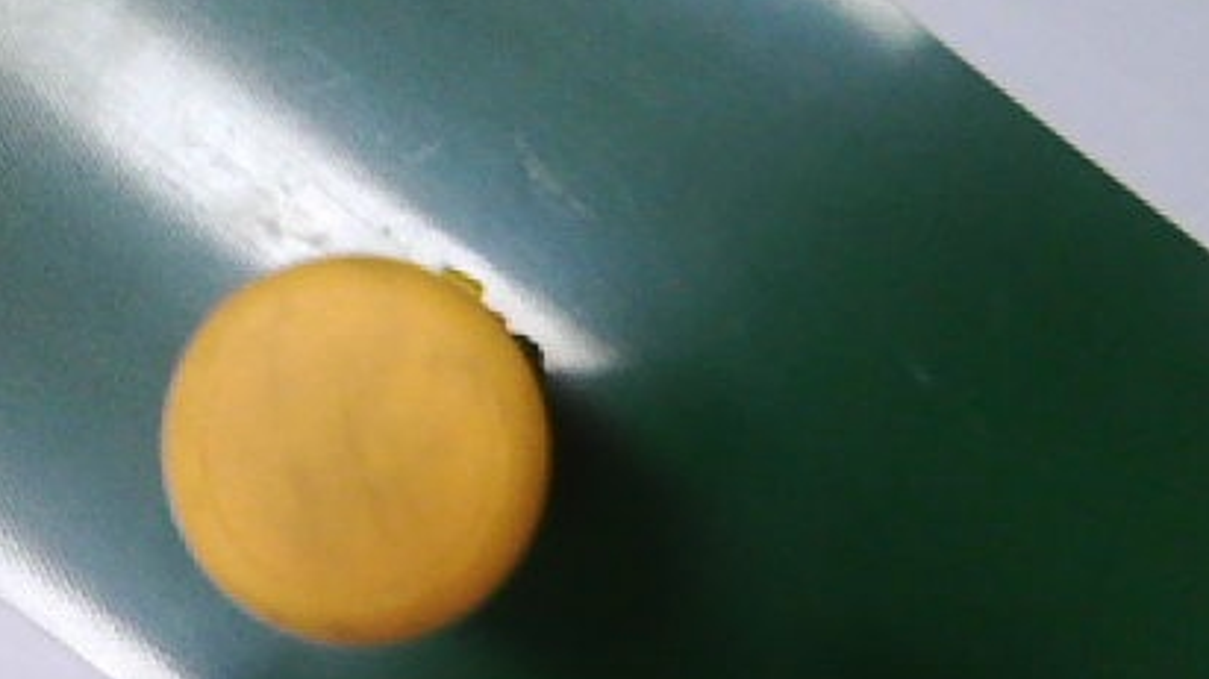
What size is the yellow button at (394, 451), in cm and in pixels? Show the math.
True size ≈ 3.7 cm
Edges: (163, 451), (548, 451)
Apparent size = 548 - 163 = 385 px
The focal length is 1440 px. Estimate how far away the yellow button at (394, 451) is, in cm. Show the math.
Distance = focal length × true size / apparent size = 1440 × 3.7 / 385 = 13.8 cm
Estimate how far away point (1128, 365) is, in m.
0.211
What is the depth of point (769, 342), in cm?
21.1
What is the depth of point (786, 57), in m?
0.210
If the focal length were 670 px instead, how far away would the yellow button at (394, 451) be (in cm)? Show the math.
Distance = focal length × true size / apparent size = 670 × 3.7 / 385 = 6.4 cm
